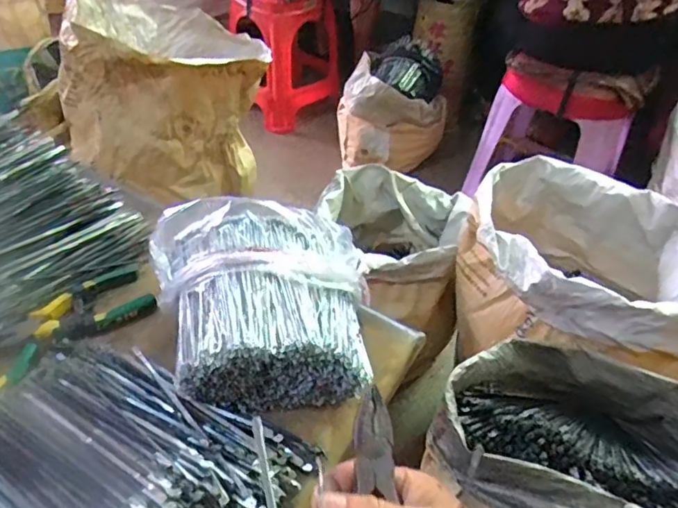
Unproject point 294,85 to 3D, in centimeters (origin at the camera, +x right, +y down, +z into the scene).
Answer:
(-16.5, -61.9, 200.5)

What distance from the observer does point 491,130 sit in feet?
5.354

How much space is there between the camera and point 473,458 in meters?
0.556

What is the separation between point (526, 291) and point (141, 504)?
540 millimetres

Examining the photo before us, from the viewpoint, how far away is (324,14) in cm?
187.7

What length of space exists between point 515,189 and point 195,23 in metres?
0.783

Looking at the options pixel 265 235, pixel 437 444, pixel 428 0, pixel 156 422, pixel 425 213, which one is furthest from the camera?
pixel 428 0

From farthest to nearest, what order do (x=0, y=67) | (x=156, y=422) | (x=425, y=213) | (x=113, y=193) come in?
(x=0, y=67) > (x=425, y=213) > (x=113, y=193) > (x=156, y=422)

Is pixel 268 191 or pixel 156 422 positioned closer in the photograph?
pixel 156 422

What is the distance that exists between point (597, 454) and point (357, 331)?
32.0 cm

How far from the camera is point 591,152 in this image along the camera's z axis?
1578mm

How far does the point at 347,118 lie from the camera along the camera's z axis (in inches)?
70.19

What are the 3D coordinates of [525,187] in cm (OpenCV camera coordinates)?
(33.1, -11.8, 96.9)

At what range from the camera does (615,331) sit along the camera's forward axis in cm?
71.3

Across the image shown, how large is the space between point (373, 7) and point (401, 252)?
3.889 ft

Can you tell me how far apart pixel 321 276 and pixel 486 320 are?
1.242 feet

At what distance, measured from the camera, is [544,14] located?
1342 millimetres

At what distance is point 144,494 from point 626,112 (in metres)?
1.540

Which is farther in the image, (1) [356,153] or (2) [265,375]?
(1) [356,153]

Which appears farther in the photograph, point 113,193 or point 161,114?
point 161,114

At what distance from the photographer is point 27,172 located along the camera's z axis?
620 millimetres

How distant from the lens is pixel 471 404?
0.641 metres

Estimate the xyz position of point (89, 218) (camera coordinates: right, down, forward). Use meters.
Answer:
(-0.292, -0.042, 0.640)
